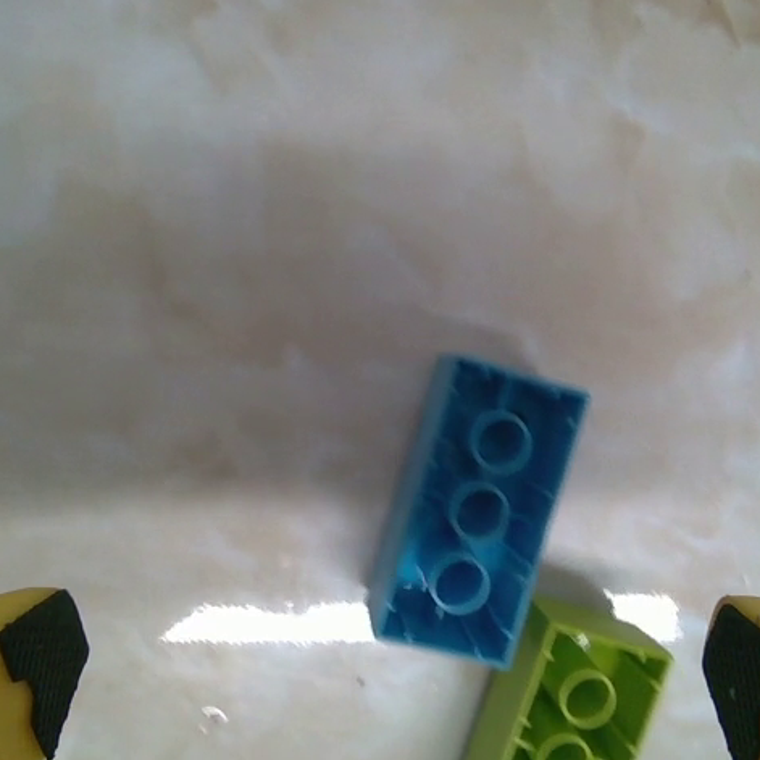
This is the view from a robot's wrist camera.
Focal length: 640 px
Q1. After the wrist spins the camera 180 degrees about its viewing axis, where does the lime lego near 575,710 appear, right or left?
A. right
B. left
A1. B

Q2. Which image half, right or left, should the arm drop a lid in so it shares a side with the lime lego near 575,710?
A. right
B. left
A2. A

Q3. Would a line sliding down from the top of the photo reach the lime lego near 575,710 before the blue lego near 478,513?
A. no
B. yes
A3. A

